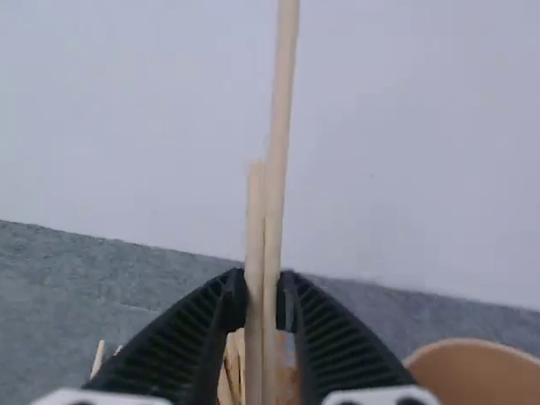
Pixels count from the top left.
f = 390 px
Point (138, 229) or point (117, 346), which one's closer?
Depth-wise, of point (117, 346) and point (138, 229), the nearer is point (117, 346).
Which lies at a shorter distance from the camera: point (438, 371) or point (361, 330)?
Between point (361, 330) and point (438, 371), the nearer to the camera turns out to be point (361, 330).
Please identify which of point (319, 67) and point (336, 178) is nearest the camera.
Point (319, 67) and point (336, 178) differ in depth, and the closer of them is point (319, 67).
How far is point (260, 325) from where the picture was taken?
From the lens, point (260, 325) is about 131 millimeters away.
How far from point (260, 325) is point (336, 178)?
Taking depth into account, point (336, 178) and point (260, 325) are 310 millimeters apart.
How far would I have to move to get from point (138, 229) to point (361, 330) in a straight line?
The estimated distance from point (361, 330) to point (138, 229) is 440 millimeters.
